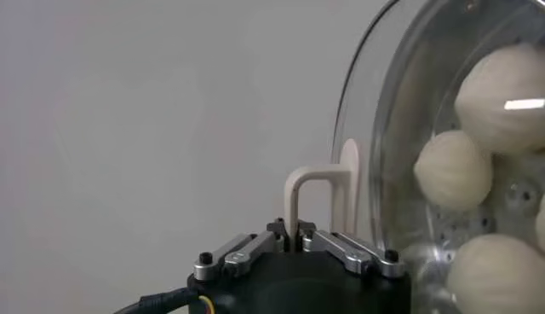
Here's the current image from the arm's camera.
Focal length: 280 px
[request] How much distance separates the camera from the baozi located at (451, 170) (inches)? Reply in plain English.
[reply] Somewhere near 9.8 in.
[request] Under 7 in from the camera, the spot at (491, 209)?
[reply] No.
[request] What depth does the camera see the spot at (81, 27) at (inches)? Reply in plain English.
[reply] Around 19.4 in.
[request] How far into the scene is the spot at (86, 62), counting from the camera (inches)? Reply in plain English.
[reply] Depth: 19.7 in.
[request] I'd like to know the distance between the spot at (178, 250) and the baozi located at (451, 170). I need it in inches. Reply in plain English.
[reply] My estimate is 18.9 in.
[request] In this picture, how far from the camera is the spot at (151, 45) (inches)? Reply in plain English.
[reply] I'd estimate 19.6 in.
